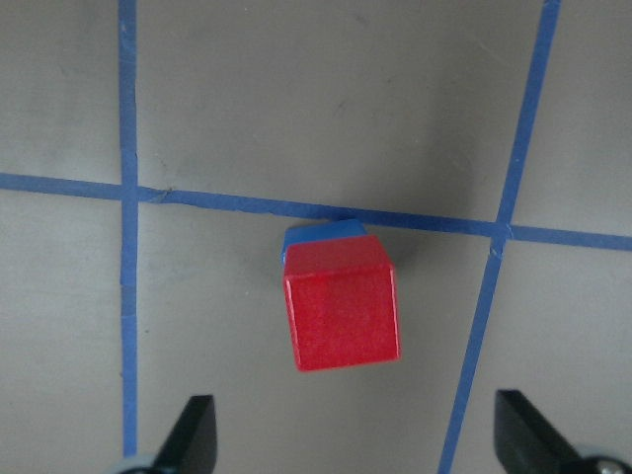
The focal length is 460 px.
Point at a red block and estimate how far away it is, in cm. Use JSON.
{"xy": [339, 280], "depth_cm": 20.1}
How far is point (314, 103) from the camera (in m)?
0.272
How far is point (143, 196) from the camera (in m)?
0.285
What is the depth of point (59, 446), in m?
0.336
